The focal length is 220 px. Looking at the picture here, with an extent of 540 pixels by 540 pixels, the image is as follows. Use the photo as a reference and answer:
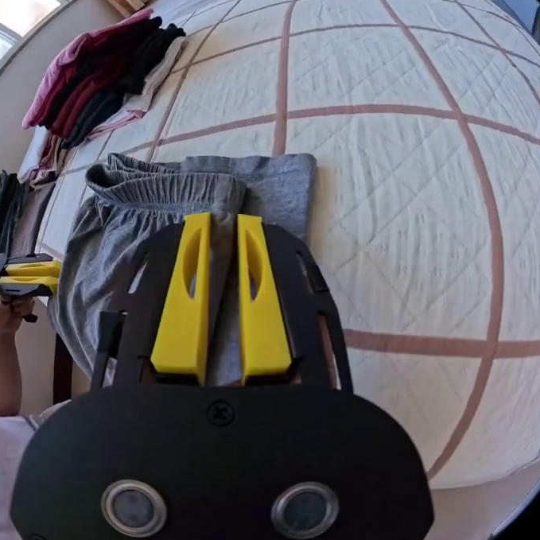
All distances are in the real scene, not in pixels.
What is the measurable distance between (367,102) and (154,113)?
330mm

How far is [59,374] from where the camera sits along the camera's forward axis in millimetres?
1068

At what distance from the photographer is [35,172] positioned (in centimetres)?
38.8

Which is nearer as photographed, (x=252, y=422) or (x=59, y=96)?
(x=252, y=422)

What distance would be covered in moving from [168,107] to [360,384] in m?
0.43

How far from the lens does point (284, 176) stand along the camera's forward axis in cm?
17.7

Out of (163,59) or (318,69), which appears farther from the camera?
(163,59)

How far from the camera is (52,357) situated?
1.05m

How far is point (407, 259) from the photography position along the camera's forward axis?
14.7 centimetres

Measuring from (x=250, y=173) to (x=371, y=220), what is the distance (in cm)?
10.9

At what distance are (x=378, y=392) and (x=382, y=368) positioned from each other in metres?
0.02

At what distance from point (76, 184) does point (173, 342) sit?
20.26 inches

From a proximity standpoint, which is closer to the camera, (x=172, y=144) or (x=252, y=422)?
(x=252, y=422)

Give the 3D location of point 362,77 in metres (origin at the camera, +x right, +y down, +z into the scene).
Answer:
(0.113, -0.202, 0.180)

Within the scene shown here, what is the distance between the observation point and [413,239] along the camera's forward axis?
147mm

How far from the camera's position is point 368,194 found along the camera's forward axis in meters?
0.16

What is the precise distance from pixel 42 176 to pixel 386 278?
84.9cm

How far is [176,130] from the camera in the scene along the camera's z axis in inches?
9.85

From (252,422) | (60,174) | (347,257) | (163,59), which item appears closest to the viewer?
(252,422)

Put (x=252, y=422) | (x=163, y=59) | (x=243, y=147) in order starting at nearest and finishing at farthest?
(x=252, y=422), (x=243, y=147), (x=163, y=59)

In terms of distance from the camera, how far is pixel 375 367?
0.14 m

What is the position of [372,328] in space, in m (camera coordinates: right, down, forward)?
(0.073, 0.041, 0.148)

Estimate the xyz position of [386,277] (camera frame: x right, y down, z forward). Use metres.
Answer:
(0.083, 0.007, 0.150)
